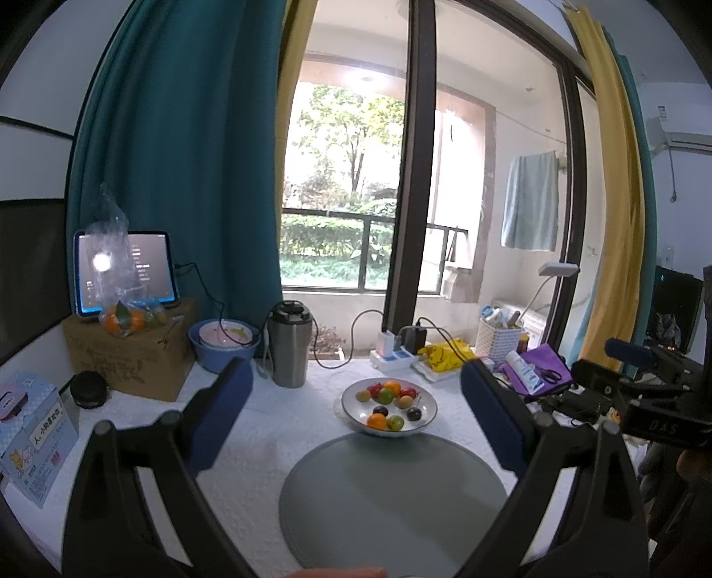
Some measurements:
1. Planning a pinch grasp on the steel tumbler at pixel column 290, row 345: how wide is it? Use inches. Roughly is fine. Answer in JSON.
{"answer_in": 3}
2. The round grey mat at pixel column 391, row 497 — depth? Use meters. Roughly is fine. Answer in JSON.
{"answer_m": 0.28}
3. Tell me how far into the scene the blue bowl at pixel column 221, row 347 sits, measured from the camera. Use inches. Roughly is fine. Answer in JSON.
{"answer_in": 19}
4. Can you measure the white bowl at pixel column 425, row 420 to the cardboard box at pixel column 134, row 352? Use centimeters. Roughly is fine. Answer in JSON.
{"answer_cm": 52}
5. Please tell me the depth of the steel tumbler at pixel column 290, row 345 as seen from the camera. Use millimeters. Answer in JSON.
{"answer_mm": 498}
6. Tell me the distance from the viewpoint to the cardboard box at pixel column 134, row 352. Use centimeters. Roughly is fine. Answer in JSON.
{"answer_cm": 34}
